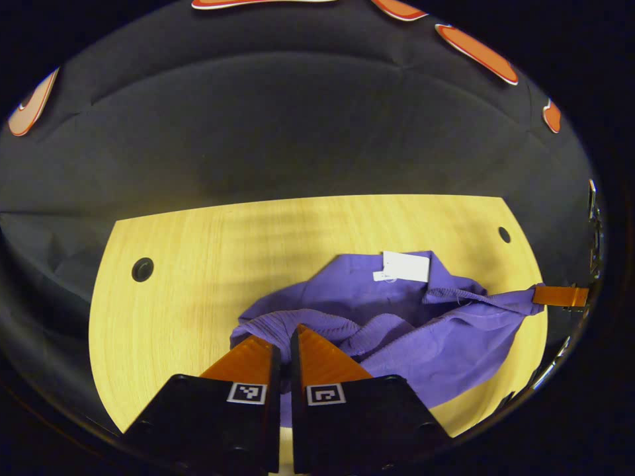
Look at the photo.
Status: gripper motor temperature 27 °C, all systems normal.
> From where this photo was taken, how far away is the spot at pixel 242,374? [inches] Number only.
2.9
> Which one is more distant from the lens: the white tag located at 405,266 or the light wooden table located at 180,311?
white tag
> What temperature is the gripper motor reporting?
The gripper motor is reporting 27 °C.
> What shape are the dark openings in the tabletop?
Round
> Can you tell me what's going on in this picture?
A gripper with orange-tipped fingers is reaching over a crumpled purple cloth on a light wooden table, with black fabric behind it.
> Please report the distance between the lens and the spot at pixel 323,98. [inches] Number only.
7.1
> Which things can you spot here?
I can see a purple cloth with a white label, a light wooden table, black fabric with orange and white markings, and gripper fingers with orange tips.
> Depth estimate for the spot at pixel 196,110, please. [inches] Number only.
6.2
